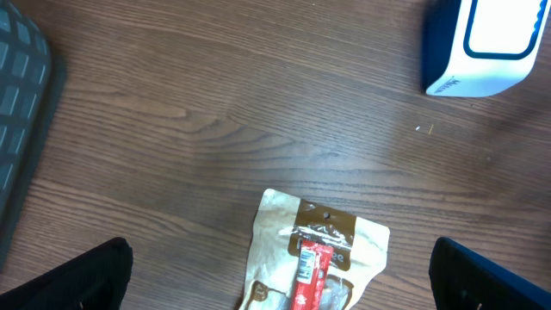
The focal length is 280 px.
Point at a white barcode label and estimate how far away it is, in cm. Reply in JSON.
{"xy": [306, 259], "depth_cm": 30.7}
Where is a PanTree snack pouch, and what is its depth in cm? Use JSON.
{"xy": [294, 220], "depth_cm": 32.7}
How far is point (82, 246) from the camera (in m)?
0.320
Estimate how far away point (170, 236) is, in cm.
32.4
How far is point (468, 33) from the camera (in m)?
0.276
